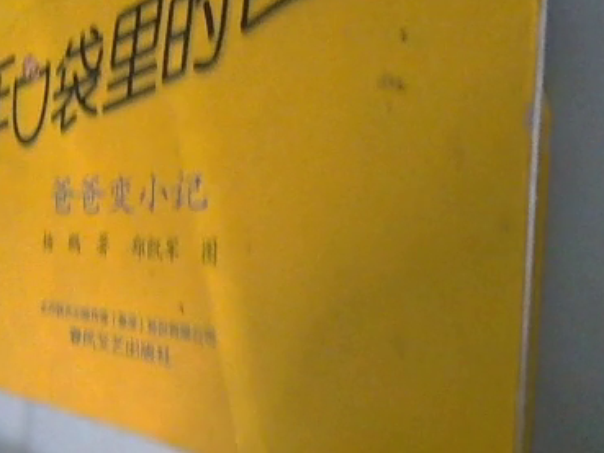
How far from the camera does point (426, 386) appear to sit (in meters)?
0.073

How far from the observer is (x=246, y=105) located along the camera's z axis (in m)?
0.091

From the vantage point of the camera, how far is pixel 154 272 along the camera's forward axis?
10.1cm

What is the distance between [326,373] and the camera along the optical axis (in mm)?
81

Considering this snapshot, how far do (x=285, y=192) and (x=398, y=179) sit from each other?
0.66 inches

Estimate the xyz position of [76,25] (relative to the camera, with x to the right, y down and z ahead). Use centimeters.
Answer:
(-4.0, -3.6, 11.5)

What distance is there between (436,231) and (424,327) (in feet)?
0.036

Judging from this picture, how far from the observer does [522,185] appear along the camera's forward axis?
6.7 cm

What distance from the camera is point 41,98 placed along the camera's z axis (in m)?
0.121

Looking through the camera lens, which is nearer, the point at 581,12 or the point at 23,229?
the point at 581,12

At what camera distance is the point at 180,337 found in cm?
9.7

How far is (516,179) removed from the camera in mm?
68

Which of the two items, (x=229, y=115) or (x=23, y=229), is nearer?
(x=229, y=115)

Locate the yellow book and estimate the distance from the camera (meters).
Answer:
[241, 172], 0.091 meters

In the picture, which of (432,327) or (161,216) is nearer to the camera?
(432,327)

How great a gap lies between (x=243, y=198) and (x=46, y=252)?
0.167 ft

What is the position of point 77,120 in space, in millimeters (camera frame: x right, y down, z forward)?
(-40, -19, 115)

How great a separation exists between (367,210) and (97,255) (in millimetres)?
55
